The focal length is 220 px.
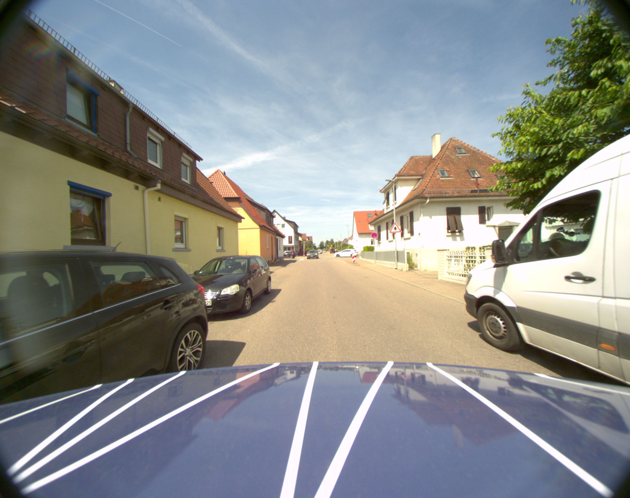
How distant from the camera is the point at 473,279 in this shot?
3.80 meters

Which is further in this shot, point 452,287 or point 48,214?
point 452,287

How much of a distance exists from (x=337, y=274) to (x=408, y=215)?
7270 millimetres

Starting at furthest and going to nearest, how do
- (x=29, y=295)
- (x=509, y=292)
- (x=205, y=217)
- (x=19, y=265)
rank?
(x=205, y=217), (x=19, y=265), (x=509, y=292), (x=29, y=295)

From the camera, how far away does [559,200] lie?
2.45 metres

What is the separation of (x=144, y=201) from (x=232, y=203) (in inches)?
552

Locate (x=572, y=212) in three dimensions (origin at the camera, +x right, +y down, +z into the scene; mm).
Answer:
(2720, -412, 2346)

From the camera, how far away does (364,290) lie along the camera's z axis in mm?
8780

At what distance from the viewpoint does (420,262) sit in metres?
14.2

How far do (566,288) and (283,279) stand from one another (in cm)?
1148

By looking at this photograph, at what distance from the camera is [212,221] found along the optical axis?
1114 cm

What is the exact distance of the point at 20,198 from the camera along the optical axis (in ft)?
12.9

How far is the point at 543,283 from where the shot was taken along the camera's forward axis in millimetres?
2549

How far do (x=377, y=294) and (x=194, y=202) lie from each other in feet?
26.6

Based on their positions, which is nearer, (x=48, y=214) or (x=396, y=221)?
(x=48, y=214)

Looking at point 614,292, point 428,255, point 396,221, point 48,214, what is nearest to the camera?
point 614,292

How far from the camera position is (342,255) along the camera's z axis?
133 feet

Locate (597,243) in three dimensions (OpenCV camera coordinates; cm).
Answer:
(263, -7, 207)

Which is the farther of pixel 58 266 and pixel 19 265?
pixel 58 266

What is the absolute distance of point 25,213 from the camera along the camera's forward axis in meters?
3.99

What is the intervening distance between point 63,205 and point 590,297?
27.4 feet

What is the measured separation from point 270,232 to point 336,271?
1024 cm

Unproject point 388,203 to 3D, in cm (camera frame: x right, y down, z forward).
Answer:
(686, -448, 2092)
